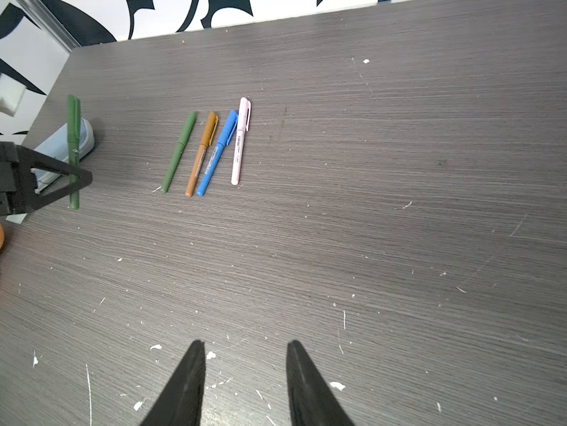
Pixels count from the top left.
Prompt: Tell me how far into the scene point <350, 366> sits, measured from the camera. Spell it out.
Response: Twenty-four centimetres.

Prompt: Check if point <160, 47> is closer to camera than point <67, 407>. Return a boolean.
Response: False

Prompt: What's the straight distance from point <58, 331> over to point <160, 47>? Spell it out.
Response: Fifty-five centimetres.

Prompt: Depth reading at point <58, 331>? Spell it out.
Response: Thirty-one centimetres.

